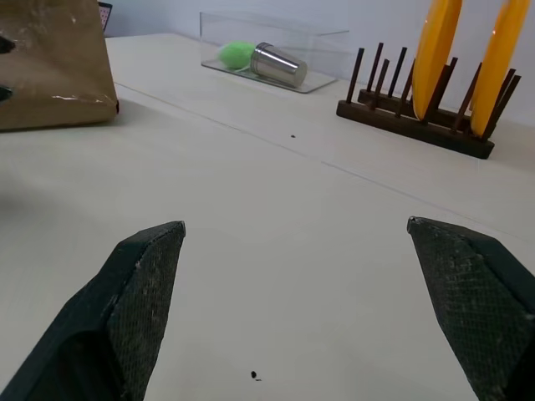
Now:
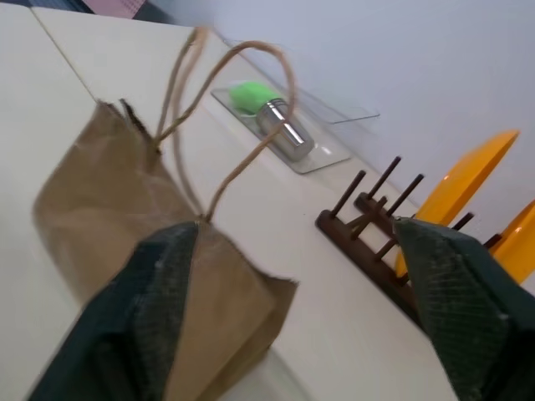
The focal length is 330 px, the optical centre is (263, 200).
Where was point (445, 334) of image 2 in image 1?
on the gripper
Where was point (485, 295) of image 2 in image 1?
on the gripper
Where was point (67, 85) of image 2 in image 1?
hidden
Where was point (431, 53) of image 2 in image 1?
out of view
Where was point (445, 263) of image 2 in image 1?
on the gripper
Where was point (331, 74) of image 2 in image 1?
[294, 22]
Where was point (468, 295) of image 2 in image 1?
on the gripper
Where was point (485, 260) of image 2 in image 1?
on the gripper
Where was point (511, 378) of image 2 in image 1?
on the gripper
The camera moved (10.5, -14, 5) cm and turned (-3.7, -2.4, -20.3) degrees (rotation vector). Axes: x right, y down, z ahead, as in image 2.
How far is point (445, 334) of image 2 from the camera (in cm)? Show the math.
Match in image 1: it moves with the camera, so can't triangulate
Depth by eye ≈ 7.7 cm
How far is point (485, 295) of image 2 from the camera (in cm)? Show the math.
Match in image 1: it moves with the camera, so can't triangulate
Depth by eye ≈ 6.4 cm
